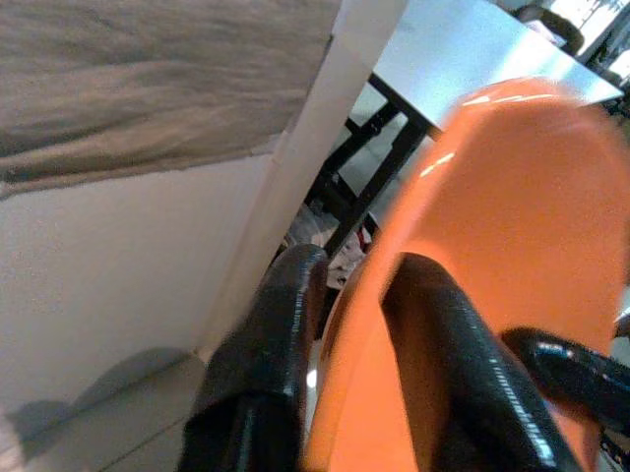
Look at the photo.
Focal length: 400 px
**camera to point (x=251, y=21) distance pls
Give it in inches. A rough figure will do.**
~13 in.

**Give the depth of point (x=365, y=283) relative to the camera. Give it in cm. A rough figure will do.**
~7 cm.

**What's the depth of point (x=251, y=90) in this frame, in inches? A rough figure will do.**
~15 in.

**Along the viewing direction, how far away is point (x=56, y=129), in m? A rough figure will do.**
~0.29 m.

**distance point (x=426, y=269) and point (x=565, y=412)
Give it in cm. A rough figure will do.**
~14 cm.

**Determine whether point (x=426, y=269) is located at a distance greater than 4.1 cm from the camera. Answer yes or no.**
Yes.

